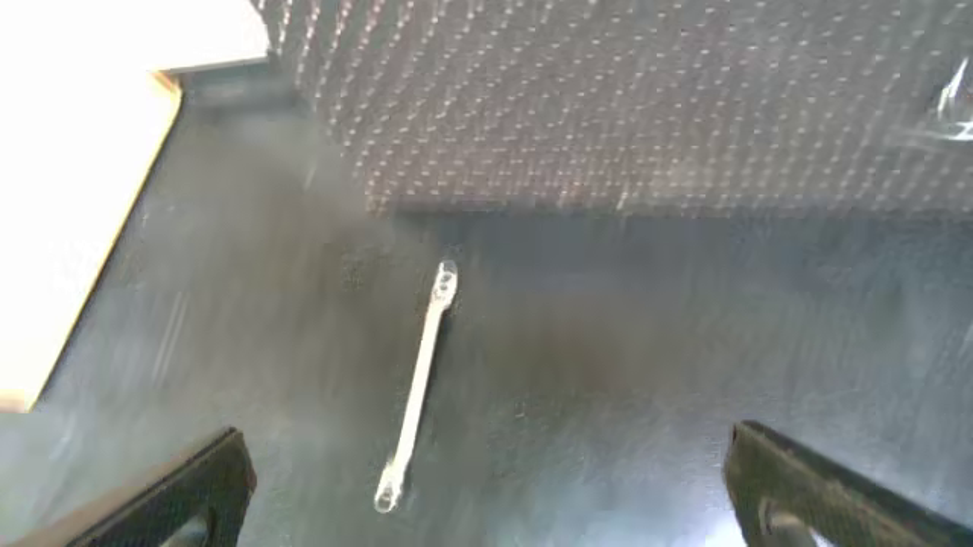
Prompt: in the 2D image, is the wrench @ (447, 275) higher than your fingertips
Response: Yes.

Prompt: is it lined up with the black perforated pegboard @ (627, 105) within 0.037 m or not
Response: No.

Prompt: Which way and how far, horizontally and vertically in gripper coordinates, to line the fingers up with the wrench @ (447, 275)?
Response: 0.048 m left, then 0.133 m down.

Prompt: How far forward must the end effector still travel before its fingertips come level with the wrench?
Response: 0.338 m.

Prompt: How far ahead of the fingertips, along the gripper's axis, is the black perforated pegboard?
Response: 0.291 m.

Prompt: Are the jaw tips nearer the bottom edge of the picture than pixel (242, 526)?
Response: No.

